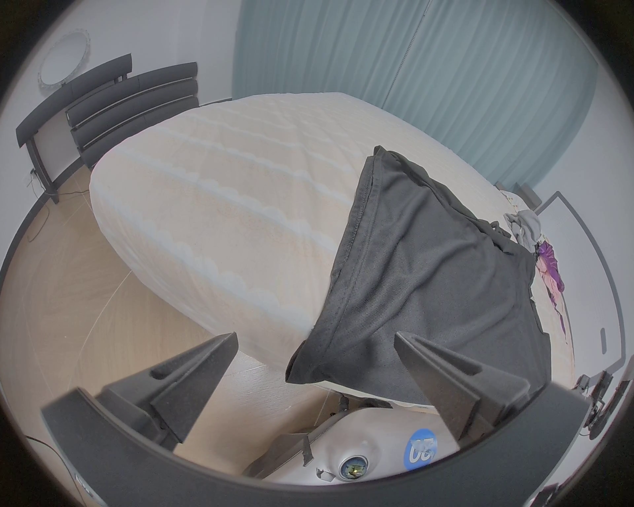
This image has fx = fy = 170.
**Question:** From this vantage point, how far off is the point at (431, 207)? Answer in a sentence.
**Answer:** The range from the camera to the point at (431, 207) is 253 millimetres.

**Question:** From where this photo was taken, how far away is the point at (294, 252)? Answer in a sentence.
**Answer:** Measured from the camera, the point at (294, 252) is 152 millimetres away.

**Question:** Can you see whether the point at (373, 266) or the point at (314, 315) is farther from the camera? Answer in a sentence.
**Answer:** Of the point at (373, 266) and the point at (314, 315), the camera is farther from the point at (373, 266).

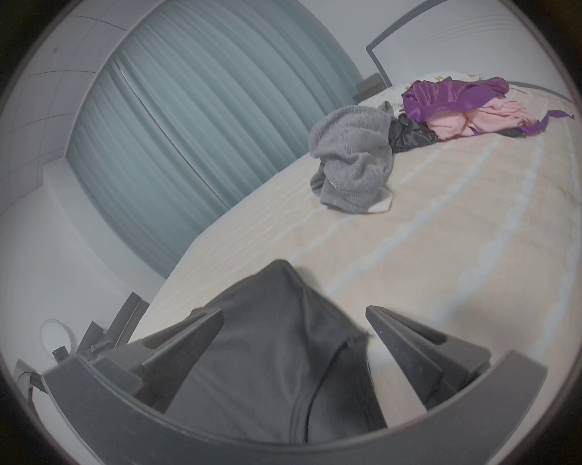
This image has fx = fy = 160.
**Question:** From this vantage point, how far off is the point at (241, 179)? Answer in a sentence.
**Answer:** The range from the camera to the point at (241, 179) is 1330 millimetres.

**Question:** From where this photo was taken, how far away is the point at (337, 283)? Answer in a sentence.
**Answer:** Measured from the camera, the point at (337, 283) is 143 millimetres away.

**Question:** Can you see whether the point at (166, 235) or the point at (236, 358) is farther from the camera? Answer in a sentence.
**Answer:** Of the point at (166, 235) and the point at (236, 358), the camera is farther from the point at (166, 235).

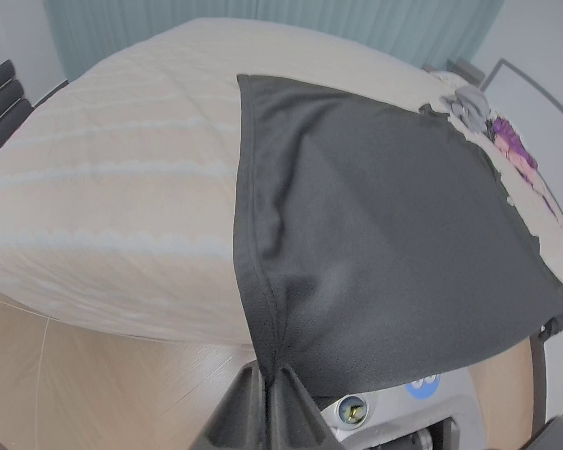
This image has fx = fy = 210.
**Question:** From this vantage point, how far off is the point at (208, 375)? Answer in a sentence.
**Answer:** The range from the camera to the point at (208, 375) is 414 millimetres.

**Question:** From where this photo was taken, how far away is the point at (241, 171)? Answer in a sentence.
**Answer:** Measured from the camera, the point at (241, 171) is 195 millimetres away.

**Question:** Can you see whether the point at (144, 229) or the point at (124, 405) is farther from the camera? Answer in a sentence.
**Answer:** Of the point at (144, 229) and the point at (124, 405), the camera is farther from the point at (124, 405).

